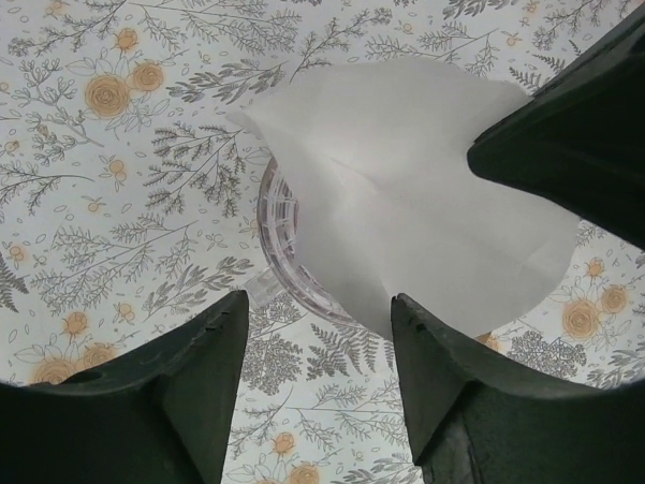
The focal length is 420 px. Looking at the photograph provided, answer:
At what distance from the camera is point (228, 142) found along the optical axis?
0.392 m

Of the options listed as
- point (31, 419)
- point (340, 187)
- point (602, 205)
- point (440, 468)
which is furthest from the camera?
point (340, 187)

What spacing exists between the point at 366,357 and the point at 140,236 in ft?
0.788

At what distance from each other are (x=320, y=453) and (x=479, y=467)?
367mm

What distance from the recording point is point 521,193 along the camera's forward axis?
163 millimetres

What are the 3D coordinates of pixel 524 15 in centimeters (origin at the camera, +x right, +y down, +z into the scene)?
(20.5, -23.0, 42.1)

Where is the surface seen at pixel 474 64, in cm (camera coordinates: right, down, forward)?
(15.2, -17.7, 41.6)

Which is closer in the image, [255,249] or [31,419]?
[31,419]

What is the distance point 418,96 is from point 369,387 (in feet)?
1.021

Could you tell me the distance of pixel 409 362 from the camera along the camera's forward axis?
116 millimetres

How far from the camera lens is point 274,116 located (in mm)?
168

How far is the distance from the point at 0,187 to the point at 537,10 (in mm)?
543

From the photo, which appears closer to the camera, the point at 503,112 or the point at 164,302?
the point at 503,112

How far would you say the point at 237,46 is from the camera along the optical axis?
1.293 feet

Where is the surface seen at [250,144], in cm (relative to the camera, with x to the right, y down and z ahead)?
(-6.7, -9.2, 39.4)

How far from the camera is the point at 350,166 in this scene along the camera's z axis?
0.166m

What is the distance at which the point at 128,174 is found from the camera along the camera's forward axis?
1.257ft

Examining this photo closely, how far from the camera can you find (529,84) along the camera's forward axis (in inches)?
16.58

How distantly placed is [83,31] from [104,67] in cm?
3.7

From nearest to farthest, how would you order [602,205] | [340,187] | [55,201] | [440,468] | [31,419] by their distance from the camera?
[31,419]
[440,468]
[602,205]
[340,187]
[55,201]

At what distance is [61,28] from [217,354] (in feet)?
1.353

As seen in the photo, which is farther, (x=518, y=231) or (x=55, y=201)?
(x=55, y=201)

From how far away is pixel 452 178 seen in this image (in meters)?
0.164
